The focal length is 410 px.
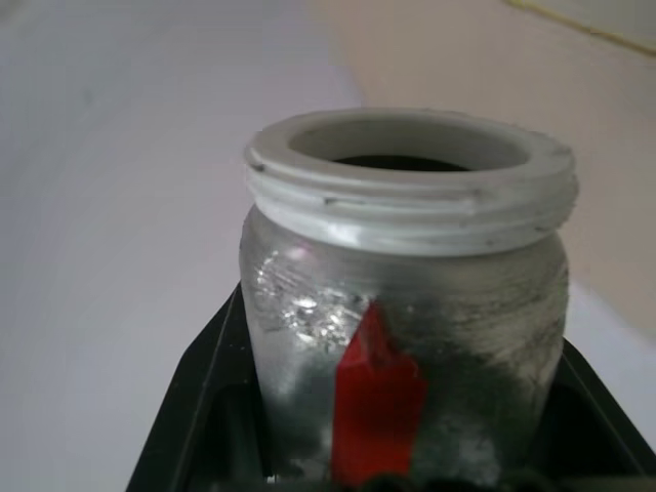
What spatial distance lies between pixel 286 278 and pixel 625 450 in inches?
2.11

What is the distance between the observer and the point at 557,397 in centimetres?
6.5

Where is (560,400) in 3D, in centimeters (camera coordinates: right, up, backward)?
(3.8, -2.5, -6.5)

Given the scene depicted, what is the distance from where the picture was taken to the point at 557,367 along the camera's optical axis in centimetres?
6.6

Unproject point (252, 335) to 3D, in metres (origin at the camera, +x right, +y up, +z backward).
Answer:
(-0.011, -0.013, -0.061)

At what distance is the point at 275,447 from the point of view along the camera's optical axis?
0.063 m

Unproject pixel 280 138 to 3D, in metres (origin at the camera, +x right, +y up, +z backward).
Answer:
(-0.007, 0.016, -0.061)

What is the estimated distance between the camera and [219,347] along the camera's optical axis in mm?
64

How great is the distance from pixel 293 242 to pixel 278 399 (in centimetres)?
2.3

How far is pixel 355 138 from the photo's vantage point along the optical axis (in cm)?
6.5

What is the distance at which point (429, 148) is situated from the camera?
0.217 ft

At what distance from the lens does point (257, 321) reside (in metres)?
0.060

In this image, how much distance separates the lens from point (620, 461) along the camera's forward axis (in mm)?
56

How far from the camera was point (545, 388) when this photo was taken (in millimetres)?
65
